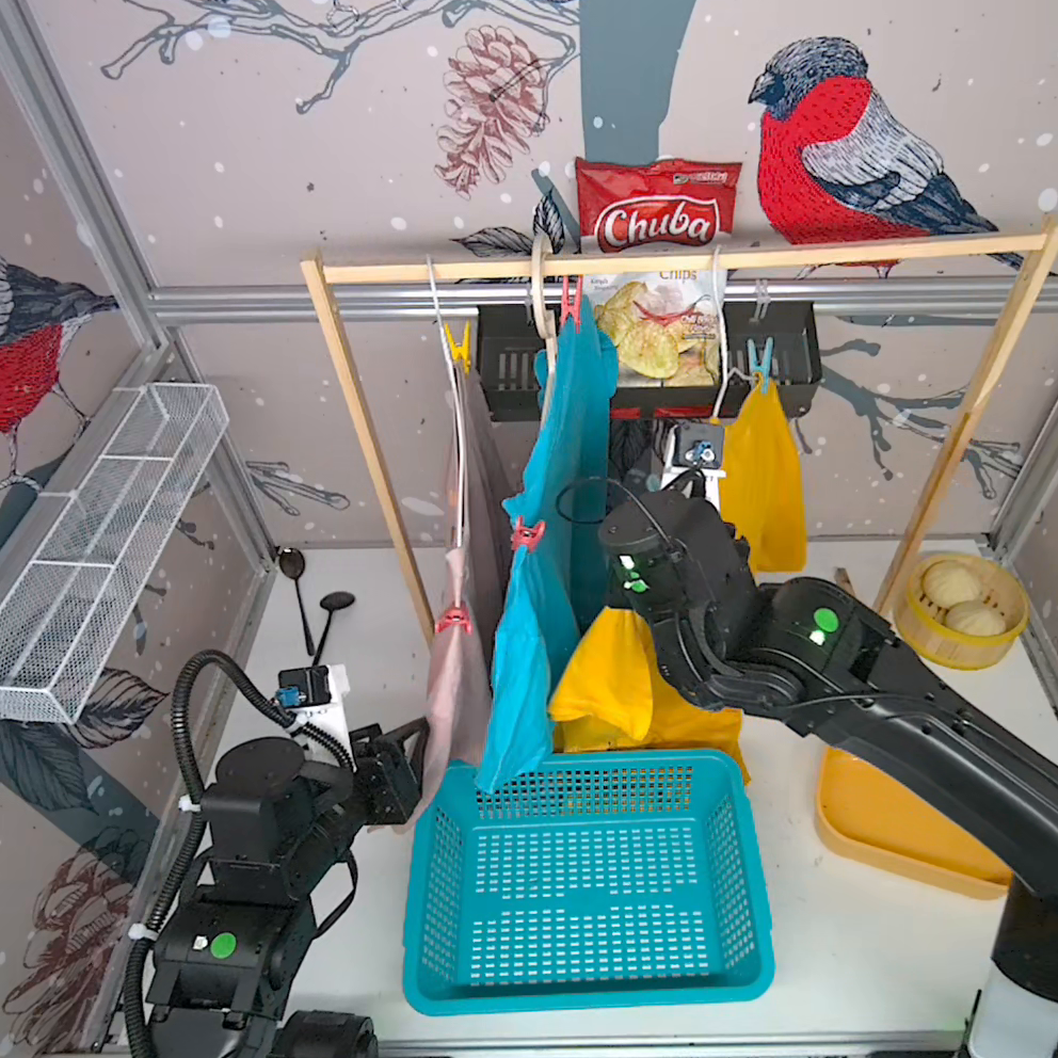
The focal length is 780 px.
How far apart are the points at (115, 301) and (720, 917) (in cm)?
99.3
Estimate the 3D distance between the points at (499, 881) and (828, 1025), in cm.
37.9
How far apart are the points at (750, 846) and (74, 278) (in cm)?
95.1
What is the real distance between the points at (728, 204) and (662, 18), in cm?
18.5
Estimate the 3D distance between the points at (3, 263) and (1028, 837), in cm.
98.7
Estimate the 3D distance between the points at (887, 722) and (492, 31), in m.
0.768
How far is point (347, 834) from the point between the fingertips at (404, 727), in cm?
14.3
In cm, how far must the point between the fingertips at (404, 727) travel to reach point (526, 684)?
15.7
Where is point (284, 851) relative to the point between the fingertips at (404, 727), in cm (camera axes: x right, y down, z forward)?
-3.2, 5.2, -20.3
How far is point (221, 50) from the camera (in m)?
0.771
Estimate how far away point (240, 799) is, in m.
0.497
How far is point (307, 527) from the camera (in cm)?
125.5
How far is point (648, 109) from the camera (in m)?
0.829
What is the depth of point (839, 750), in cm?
44.5
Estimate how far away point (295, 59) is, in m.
0.777
